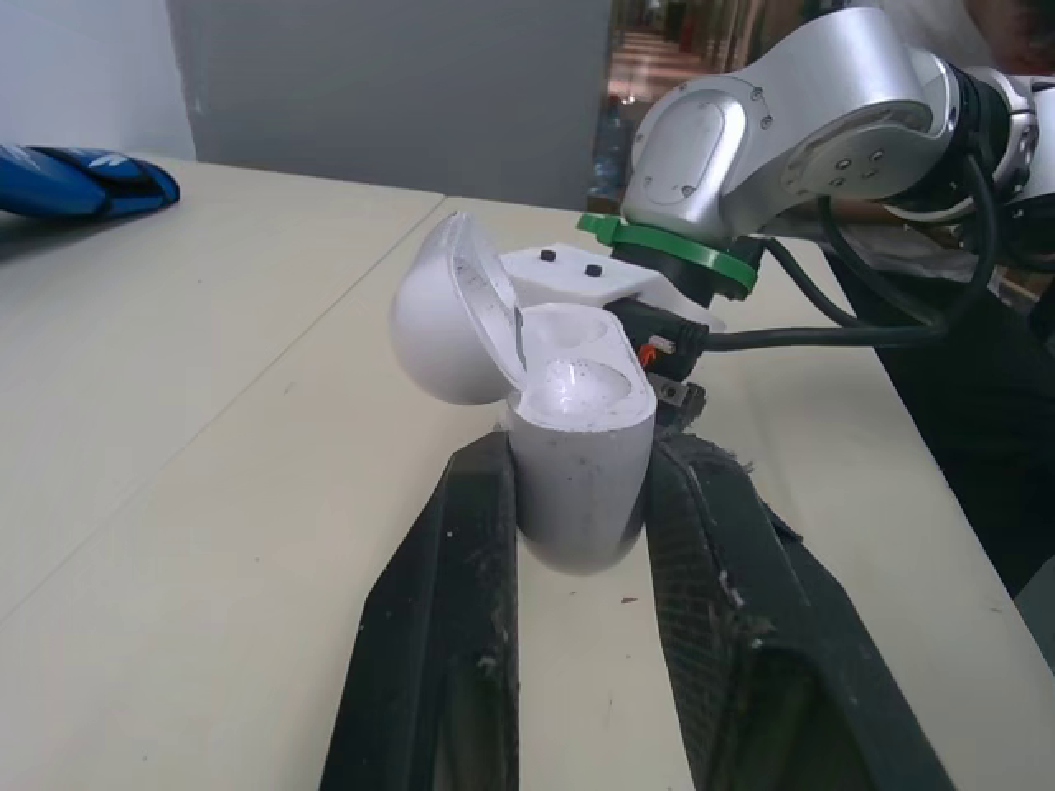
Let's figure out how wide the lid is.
~21 millimeters

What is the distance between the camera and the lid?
~89 millimeters

